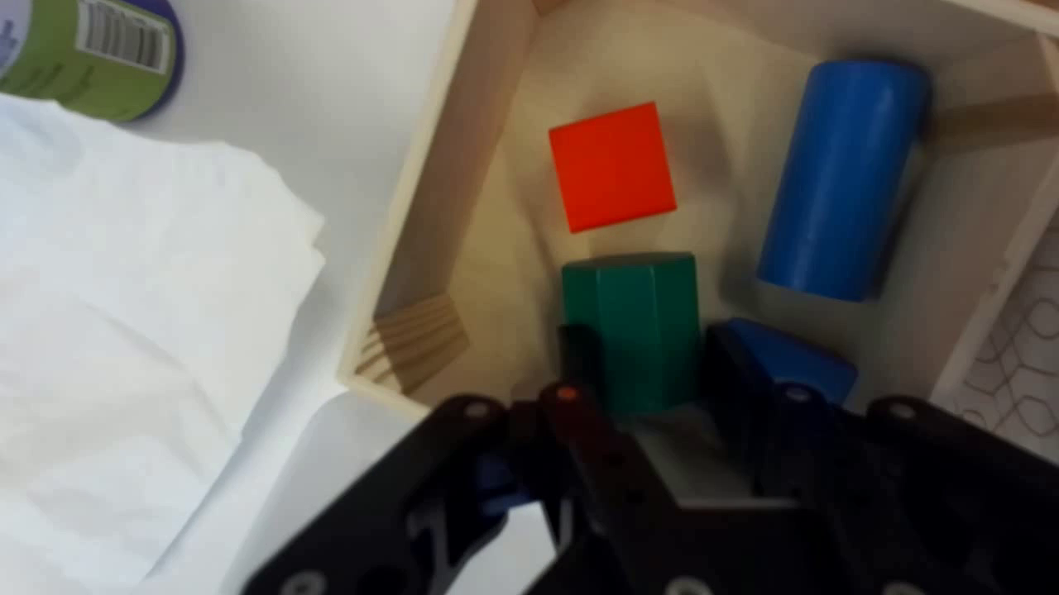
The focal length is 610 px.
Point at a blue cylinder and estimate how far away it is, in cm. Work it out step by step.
Position in the image: (844, 177)
Edges: (815, 294), (877, 60)
Apparent span = sqrt((877 - 815)^2 + (294 - 60)^2) = 242 px
Real span: about 6.7 cm
Distance = focal length * real span / apparent span = 610 * 6.7 / 242 = 16.9 cm
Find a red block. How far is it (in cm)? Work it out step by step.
Position in the image: (613, 168)
Edges: (557, 180), (667, 155)
Apparent span = sqrt((667 - 557)^2 + (180 - 155)^2) = 113 px
Real span: about 3.1 cm
Distance = focal length * real span / apparent span = 610 * 3.1 / 113 = 16.7 cm
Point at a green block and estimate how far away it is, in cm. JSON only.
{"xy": [636, 331], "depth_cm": 16.3}
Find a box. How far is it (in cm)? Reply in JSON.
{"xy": [439, 232], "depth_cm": 18.5}
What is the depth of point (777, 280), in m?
0.186
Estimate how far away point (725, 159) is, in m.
0.201
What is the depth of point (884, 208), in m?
0.177
